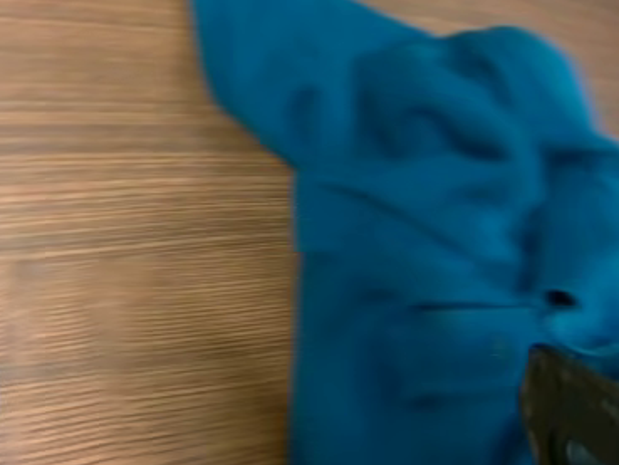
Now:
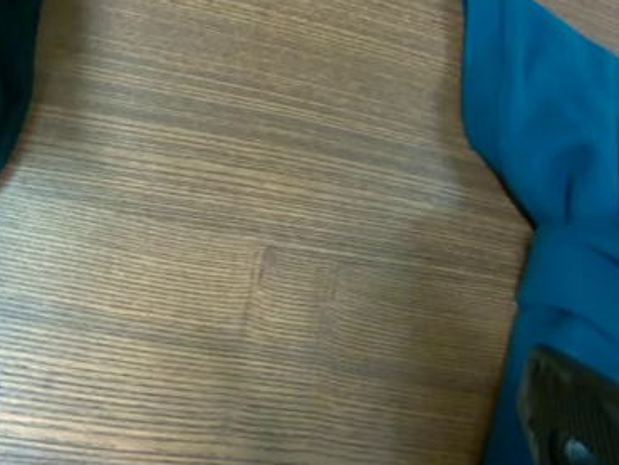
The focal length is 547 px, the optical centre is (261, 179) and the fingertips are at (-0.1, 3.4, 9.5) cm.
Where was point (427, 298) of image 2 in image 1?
[206, 271]
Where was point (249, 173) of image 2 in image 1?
out of view
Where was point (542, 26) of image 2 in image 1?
out of view
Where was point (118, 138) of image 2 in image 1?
out of view
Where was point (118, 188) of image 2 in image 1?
out of view
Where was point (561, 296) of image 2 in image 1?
[324, 237]
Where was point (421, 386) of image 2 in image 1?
[216, 360]
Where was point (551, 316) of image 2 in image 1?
[315, 260]
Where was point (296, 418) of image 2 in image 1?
[86, 430]
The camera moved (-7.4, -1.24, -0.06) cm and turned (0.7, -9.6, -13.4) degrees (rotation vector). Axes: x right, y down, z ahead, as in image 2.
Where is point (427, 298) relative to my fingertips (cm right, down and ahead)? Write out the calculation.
Same point in image 1: (206, 271)
Lens distortion: small
With the camera's turn undone = (206, 271) rotated by (-0.7, 9.6, 13.4) degrees = (276, 273)
Parallax in x = 276 - 427 = -151 px
Pixels from centre = 276 - 261 = 15 px
Depth = (focal length · move right - pixels from centre · move ahead) / parallax = (547 · (-7.4) - 15 · (-0.06)) / (-151) = (-4047.8 - (-0.9)) / (-151) = -4046.9 / (-151) = 26.8 cm
Right of the camera = (x - centre x) · depth / focal length = (427 - 261) · 26.8 / 547 = 8.1 cm
Down from the camera = (y - centre y) · depth / focal length = (298 - 179) · 26.8 / 547 = 5.8 cm
From the fingertips = (right, down, depth) - fingertips = (8.1, 5.8, 26.8) - (-0.1, 3.4, 9.5) = (8.2, 2.4, 17.3) cm
Is that point where the fingertips would close? no
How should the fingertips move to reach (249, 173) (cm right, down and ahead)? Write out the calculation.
Same point in image 1: out of view, so can't triangulate
Depth by eye ≈ 25.3 cm
Right of the camera = (x - centre x) · depth / focal length = (249 - 261) · 25.3 / 547 = -0.6 cm
Down from the camera = (y - centre y) · depth / focal length = (173 - 179) · 25.3 / 547 = -0.3 cm
From the fingertips = (right, down, depth) - fingertips = (-0.6, -0.3, 25.3) - (-0.1, 3.4, 9.5) = (-0.5, -3.7, 15.8) cm
Is that point where the fingertips would close? no
